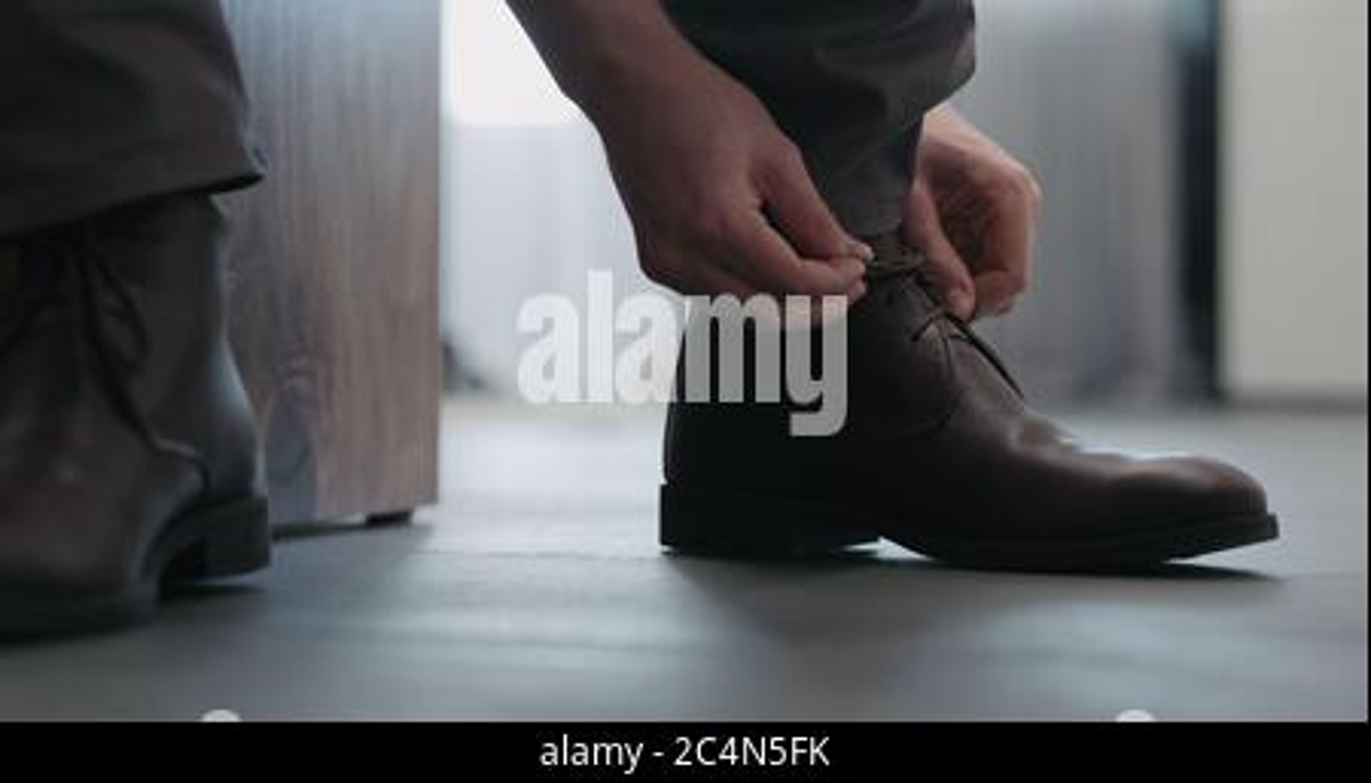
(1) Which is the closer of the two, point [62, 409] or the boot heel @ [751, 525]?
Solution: Point [62, 409]
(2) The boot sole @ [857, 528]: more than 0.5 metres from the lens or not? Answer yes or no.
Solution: Yes
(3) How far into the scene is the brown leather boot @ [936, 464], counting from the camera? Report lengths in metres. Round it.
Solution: 1.2 metres
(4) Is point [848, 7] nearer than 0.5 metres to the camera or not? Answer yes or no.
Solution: No
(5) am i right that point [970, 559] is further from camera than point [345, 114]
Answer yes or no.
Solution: No
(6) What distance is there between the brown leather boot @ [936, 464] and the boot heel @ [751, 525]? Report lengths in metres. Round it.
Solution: 0.1 metres
